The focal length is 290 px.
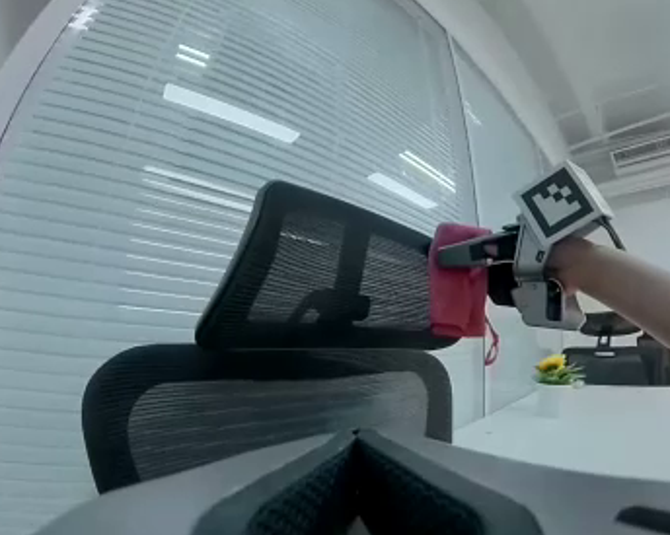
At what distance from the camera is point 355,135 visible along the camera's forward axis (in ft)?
2.085

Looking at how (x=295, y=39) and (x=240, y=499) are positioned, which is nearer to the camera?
(x=240, y=499)

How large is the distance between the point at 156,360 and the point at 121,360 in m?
0.033

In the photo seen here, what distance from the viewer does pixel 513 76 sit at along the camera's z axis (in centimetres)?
169.3

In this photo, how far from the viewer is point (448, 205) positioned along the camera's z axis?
0.809 metres

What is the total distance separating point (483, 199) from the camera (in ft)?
3.117

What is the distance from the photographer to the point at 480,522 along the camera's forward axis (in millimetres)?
45

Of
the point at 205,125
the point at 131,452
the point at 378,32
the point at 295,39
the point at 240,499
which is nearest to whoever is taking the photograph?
the point at 240,499

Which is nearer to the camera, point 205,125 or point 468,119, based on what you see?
point 205,125

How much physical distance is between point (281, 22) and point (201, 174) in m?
0.448

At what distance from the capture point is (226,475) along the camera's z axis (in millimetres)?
70

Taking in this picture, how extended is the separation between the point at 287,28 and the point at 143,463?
813 millimetres

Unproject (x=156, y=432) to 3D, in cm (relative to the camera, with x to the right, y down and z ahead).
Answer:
(-17.3, 15.8, 23.7)

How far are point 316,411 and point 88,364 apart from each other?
0.286 meters

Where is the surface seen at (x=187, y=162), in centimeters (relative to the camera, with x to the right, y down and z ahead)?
(-21.9, -15.7, 40.3)

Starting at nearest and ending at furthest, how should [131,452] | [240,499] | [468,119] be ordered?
1. [240,499]
2. [131,452]
3. [468,119]

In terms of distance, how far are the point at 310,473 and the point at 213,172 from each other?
447 millimetres

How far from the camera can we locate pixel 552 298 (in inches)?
10.20

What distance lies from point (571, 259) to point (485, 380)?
669 mm

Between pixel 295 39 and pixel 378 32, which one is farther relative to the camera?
pixel 378 32

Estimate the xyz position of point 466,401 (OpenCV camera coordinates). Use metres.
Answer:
(0.352, 0.361, 0.703)

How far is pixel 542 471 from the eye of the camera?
0.194 ft

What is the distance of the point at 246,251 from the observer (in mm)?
217
